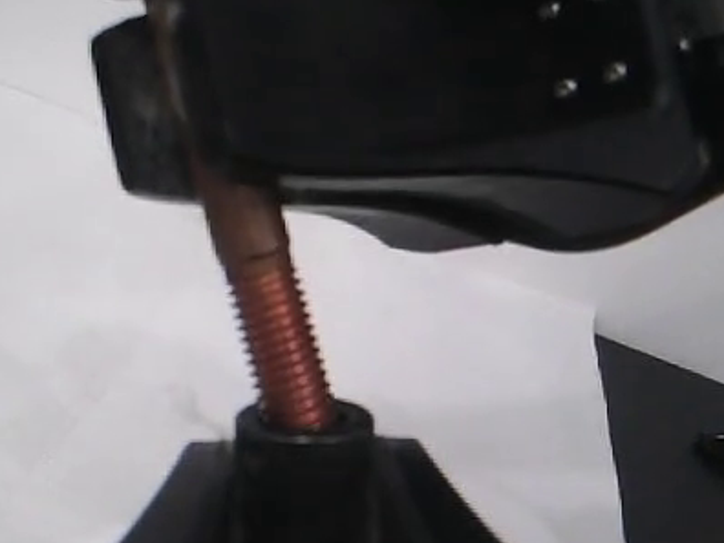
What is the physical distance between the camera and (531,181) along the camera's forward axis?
0.387 feet

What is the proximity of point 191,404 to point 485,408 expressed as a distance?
16.8cm

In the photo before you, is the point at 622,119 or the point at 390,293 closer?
the point at 622,119

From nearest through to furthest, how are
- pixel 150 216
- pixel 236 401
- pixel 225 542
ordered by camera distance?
pixel 225 542 → pixel 236 401 → pixel 150 216

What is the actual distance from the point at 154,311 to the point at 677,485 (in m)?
0.305

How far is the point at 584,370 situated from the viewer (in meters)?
0.586

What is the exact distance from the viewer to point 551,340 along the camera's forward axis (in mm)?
602

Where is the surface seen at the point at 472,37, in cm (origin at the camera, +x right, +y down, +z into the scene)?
(1.3, -2.8, 10.9)

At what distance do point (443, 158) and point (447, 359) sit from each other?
0.442 metres

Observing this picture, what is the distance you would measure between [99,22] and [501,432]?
1.251 feet

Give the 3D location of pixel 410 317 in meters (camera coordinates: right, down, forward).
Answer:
(0.030, 0.029, 0.572)

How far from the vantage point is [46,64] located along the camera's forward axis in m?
0.634

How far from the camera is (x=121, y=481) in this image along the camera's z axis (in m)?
0.407

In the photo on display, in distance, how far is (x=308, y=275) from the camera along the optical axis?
0.572 metres

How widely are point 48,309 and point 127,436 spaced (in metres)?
0.097

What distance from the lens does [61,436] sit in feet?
1.367

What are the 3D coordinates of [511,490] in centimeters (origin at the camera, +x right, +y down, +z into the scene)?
(7.5, 11.1, 47.0)

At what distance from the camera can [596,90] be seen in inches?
4.43

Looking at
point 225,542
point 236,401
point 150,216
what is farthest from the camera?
point 150,216

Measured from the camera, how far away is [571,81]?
112 millimetres

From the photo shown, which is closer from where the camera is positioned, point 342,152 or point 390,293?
point 342,152

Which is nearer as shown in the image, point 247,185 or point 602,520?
point 247,185

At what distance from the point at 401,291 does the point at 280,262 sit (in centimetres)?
48.6
